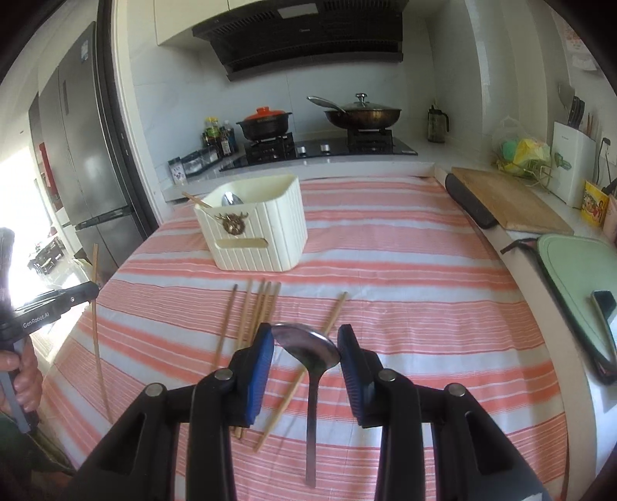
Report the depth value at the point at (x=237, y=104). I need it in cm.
107.4
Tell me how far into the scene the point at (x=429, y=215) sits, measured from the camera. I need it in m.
0.467
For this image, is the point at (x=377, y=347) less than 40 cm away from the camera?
yes
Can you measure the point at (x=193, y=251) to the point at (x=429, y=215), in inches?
20.8
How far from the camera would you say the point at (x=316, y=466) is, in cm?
16.0
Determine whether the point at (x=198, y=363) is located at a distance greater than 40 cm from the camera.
no
